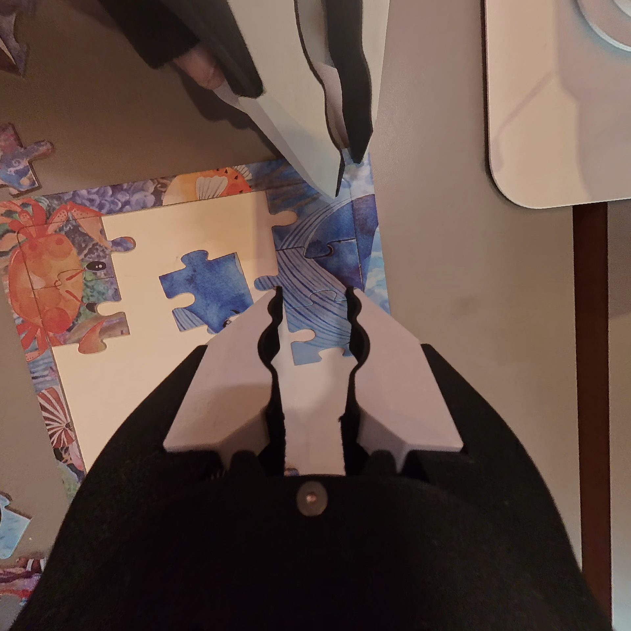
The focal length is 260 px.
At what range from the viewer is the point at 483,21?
0.141 meters

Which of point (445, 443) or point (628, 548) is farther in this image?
point (628, 548)

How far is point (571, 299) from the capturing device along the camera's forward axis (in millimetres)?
160

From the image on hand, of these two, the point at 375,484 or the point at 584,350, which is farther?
the point at 584,350

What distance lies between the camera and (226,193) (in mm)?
149

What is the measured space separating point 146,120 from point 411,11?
0.153 metres

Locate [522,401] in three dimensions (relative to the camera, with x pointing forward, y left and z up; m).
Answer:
(0.167, -0.130, -0.054)

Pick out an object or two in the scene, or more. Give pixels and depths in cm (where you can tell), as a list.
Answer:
- puzzle tray (151, 383)
- grey table (461, 273): 15.7 cm

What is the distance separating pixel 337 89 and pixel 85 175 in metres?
0.146

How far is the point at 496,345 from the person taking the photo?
163 mm

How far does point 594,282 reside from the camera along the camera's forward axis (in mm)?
159

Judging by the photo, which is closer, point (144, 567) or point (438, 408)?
point (144, 567)

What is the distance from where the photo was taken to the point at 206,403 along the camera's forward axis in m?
0.072

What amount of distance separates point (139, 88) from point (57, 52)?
0.145 ft

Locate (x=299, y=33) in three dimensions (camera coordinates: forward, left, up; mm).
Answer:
(78, 5, 83)

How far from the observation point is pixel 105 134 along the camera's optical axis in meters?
0.144

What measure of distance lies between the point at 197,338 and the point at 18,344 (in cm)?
10.4

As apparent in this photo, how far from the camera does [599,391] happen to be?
0.549 feet
